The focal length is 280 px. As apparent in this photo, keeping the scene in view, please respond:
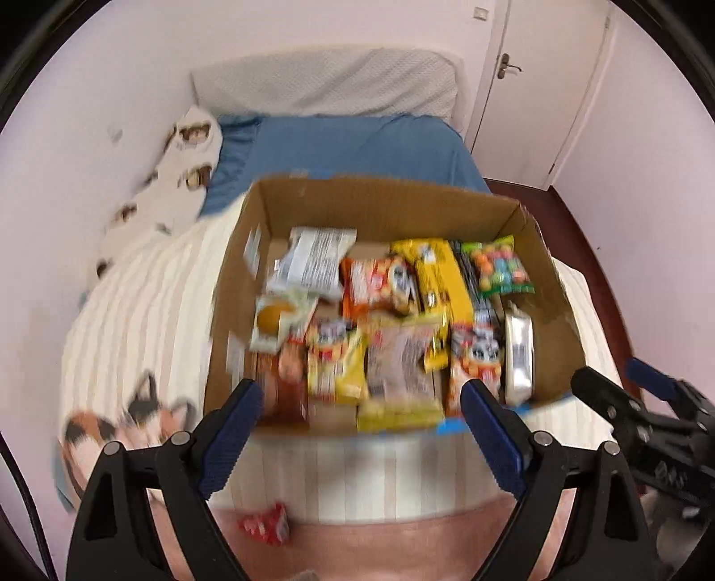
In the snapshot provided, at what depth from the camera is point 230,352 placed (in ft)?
0.70

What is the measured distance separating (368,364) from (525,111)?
196.0cm

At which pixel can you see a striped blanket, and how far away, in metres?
(148, 291), 0.294 metres

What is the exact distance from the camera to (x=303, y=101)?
1206 mm

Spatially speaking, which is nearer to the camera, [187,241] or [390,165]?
[187,241]

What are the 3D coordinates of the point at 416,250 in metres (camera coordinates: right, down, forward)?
(0.072, -0.061, 0.327)

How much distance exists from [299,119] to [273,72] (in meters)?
0.34

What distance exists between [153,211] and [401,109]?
4.424ft

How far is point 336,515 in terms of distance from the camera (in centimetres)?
22.0

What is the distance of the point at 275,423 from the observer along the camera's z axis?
23.0 centimetres

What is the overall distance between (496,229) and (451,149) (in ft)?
3.30

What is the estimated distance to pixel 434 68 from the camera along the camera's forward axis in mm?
1043

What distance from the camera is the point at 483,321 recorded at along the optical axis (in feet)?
0.94

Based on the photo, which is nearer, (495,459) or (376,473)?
(495,459)

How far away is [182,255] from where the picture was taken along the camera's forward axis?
1.069 feet

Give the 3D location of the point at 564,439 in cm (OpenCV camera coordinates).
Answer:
(27.9, 18.8, 25.5)

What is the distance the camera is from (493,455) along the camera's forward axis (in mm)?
77

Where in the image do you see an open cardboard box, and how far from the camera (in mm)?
(380, 201), 302 mm
